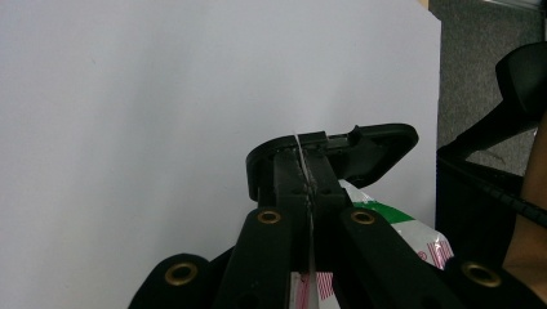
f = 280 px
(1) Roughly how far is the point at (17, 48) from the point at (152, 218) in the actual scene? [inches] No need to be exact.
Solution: about 8 inches
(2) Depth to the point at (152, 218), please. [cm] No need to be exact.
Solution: about 25 centimetres
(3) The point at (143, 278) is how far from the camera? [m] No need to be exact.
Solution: about 0.24 metres
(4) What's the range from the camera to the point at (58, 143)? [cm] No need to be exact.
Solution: about 25 centimetres
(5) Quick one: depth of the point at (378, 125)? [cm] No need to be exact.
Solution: about 9 centimetres
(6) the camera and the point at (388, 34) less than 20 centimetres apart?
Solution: no
